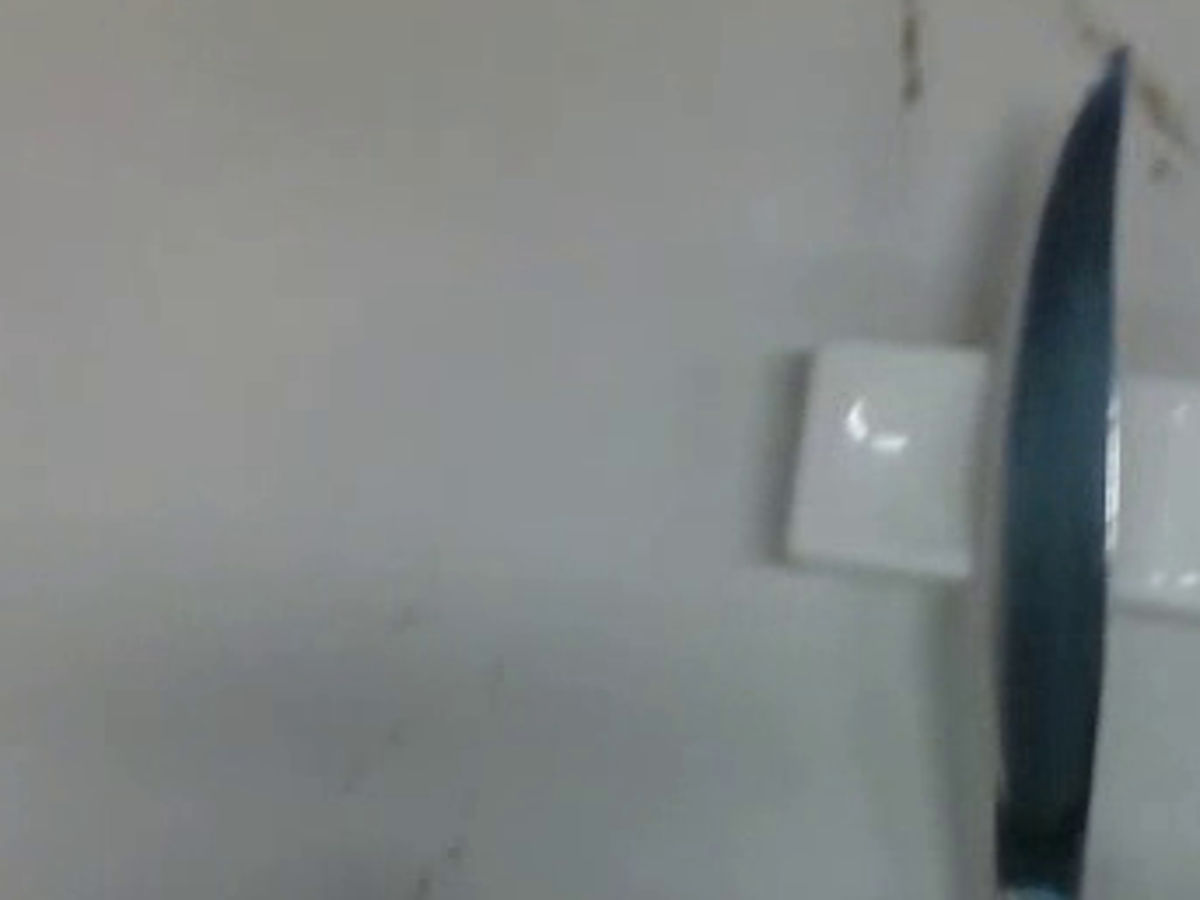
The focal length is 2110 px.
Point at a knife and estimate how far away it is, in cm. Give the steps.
Pixel: (1054, 607)
Edges: (999, 695), (1100, 699)
Apparent size = √((1100 − 999)² + (699 − 695)²) = 101 px
Physical size ≈ 1.4 cm
Depth = focal length × physical size ÷ apparent size = 2110 × 1.4 ÷ 101 = 29.2 cm
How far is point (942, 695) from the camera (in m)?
0.299
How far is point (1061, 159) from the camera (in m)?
0.293
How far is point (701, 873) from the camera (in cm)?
30.3
